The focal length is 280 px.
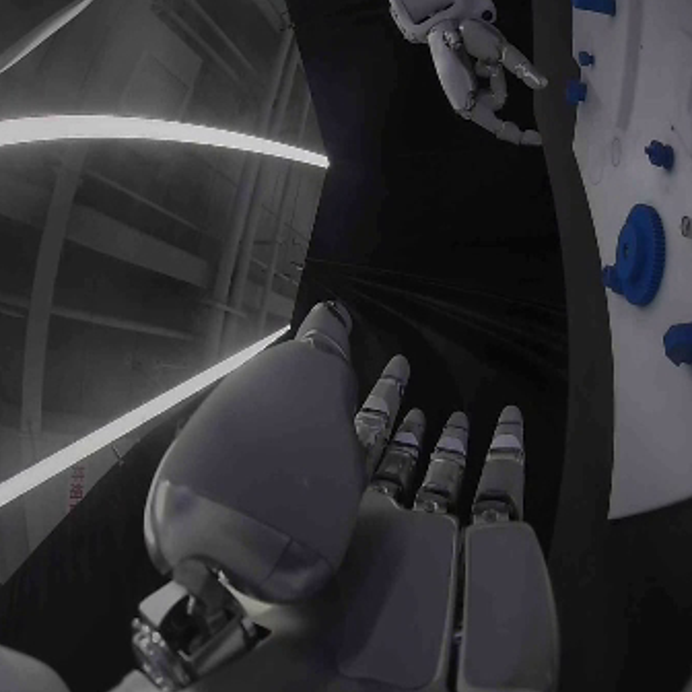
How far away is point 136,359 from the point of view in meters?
2.184

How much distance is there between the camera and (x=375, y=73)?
108.2 centimetres

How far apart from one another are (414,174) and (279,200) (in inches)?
72.37

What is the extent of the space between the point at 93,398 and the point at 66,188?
1.504m

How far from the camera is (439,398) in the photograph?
3.017ft

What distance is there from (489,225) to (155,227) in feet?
8.244

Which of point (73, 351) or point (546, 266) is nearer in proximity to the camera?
point (546, 266)

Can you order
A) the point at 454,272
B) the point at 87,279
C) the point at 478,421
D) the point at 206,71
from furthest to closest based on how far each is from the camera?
1. the point at 206,71
2. the point at 87,279
3. the point at 454,272
4. the point at 478,421

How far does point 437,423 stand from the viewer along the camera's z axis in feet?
2.887

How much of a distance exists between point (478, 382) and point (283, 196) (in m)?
2.435

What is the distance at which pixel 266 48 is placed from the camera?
2598 mm

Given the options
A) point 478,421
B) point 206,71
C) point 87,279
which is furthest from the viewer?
point 206,71

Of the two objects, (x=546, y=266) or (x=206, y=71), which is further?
(x=206, y=71)

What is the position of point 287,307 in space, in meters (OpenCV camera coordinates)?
(-0.613, -0.319, 2.856)

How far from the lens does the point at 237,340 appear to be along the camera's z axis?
252.5 cm

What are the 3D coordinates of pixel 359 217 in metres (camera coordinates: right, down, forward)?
(0.077, -0.539, 1.404)

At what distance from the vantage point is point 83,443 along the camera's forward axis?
1.056 m

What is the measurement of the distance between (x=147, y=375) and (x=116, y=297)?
0.741m

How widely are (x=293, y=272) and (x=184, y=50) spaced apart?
224.3cm

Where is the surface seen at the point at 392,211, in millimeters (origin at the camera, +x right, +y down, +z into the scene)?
(236, -528, 1307)

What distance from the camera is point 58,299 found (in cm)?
140.0

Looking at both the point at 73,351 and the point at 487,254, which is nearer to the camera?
the point at 487,254

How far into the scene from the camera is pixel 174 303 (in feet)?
7.551
